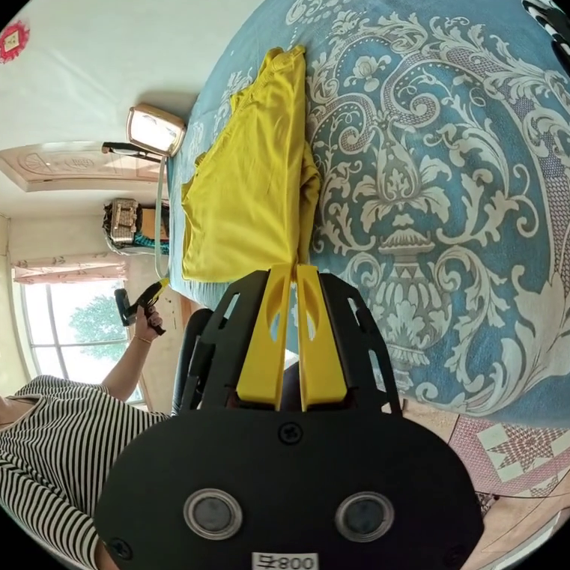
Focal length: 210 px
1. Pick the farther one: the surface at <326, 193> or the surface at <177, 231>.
surface at <177, 231>
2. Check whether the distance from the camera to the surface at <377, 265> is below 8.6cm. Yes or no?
No.
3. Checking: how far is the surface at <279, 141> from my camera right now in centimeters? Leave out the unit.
30.2
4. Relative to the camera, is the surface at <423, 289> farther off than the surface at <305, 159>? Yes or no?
No.
